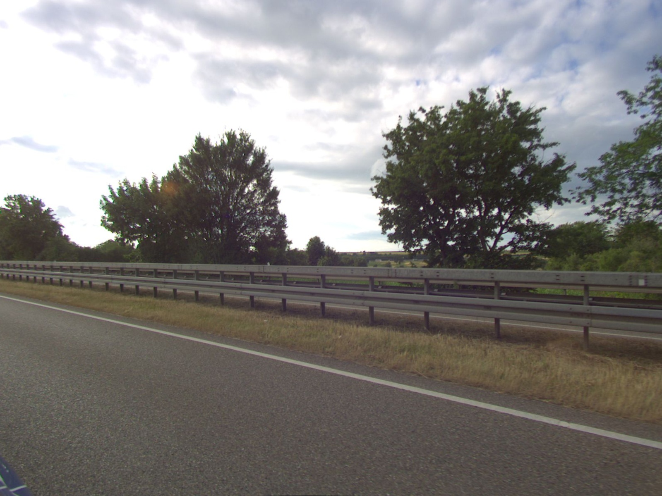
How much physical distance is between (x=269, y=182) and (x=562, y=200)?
20220 mm

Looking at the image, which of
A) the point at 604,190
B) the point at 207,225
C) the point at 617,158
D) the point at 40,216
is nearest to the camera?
the point at 604,190

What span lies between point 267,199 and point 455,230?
14473 mm

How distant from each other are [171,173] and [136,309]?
82.1 ft

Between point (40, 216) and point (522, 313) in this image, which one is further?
point (40, 216)

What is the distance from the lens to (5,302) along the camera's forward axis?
496 inches

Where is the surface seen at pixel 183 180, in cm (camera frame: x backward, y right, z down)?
(-3124, -1133, -506)

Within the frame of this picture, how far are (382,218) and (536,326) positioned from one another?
1617 cm

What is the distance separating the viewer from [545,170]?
19.6 metres

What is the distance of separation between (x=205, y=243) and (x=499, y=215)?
2170 cm

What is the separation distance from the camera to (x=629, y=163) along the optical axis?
53.6 ft

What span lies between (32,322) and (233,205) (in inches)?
837

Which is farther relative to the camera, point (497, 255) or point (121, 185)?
point (121, 185)

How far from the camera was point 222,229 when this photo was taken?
3137 cm

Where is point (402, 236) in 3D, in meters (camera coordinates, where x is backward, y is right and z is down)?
(-23.31, 3.99, -0.65)

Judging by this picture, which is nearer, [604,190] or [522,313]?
[522,313]

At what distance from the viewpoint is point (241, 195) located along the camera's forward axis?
99.2 feet

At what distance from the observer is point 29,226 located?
2272 inches

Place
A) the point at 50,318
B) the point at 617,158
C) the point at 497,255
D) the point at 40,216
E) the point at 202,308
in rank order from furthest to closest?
the point at 40,216 → the point at 497,255 → the point at 617,158 → the point at 202,308 → the point at 50,318

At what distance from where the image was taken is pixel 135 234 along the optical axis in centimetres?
3614

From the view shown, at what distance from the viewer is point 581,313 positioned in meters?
6.34

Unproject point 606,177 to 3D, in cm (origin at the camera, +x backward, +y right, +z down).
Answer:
(-1622, 1048, -262)

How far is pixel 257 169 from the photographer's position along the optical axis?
104 feet
